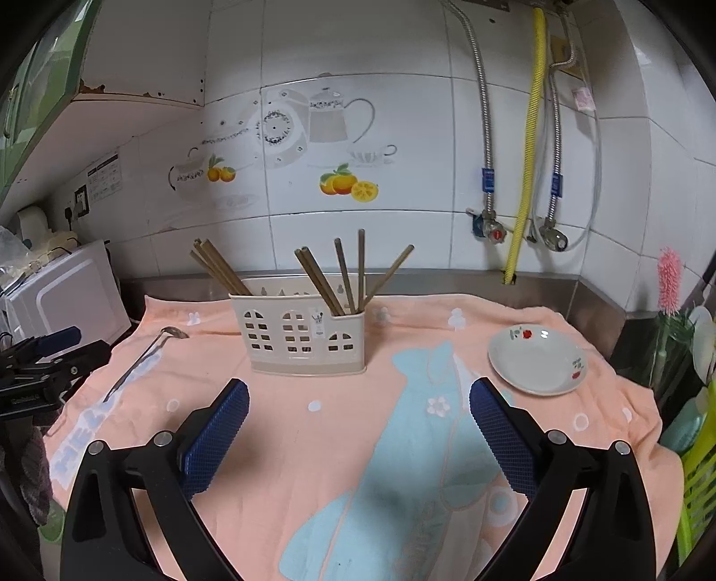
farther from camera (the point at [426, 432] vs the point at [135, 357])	the point at [135, 357]
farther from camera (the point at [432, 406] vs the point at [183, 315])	the point at [183, 315]
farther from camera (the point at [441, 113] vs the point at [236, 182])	the point at [236, 182]
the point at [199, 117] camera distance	37.7 cm
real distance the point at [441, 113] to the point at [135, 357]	73.6 cm
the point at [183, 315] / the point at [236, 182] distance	32.8 cm
